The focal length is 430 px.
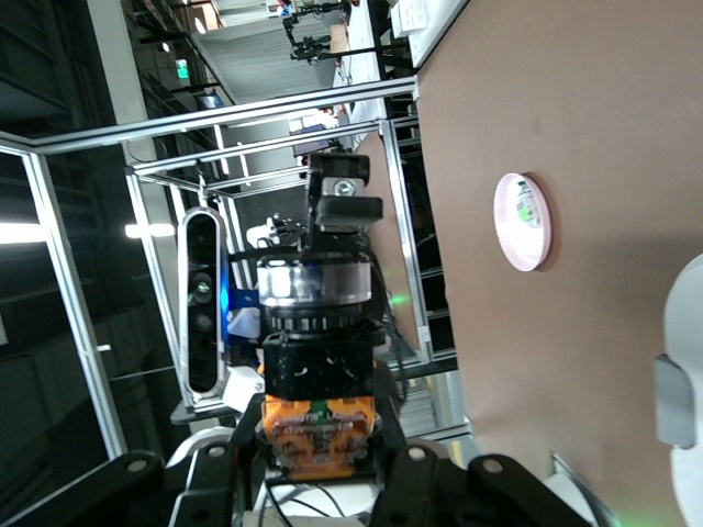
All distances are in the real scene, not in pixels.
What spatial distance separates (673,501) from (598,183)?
0.427 meters

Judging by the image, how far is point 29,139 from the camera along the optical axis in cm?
121.5

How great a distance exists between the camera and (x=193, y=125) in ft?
4.265

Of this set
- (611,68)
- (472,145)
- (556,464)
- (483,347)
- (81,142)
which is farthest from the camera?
(81,142)

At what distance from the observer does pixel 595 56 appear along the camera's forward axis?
0.531 m

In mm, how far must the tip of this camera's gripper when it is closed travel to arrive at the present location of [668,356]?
277

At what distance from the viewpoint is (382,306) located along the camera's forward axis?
25.7 cm

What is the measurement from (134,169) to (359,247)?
2.055m

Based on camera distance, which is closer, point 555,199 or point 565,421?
point 555,199

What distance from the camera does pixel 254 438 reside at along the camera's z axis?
0.129 meters

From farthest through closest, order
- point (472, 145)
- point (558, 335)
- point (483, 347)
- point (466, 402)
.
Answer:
point (466, 402) > point (483, 347) > point (472, 145) > point (558, 335)

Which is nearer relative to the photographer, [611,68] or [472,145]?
[611,68]

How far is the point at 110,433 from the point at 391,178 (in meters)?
1.502

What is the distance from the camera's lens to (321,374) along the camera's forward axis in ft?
0.405

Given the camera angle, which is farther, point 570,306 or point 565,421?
point 565,421

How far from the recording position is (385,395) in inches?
6.18

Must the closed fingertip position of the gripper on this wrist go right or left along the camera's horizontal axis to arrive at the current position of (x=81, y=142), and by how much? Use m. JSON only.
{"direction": "left", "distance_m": 0.792}

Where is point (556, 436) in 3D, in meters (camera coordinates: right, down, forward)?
(0.401, 0.340, 0.838)

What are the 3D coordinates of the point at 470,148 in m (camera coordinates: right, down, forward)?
(0.270, -0.271, 0.986)

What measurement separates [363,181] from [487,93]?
0.732 m

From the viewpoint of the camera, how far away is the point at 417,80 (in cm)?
128.1

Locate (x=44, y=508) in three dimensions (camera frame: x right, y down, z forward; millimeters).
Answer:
(-69, 54, 94)

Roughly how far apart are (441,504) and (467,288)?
1143 mm

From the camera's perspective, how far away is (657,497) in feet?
1.898

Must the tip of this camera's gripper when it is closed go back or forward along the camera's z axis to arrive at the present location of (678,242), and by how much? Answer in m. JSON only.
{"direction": "forward", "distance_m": 0.299}

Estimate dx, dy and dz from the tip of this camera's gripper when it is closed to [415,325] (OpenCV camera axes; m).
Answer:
(0.312, 0.236, 1.921)

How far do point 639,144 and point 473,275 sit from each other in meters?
0.666
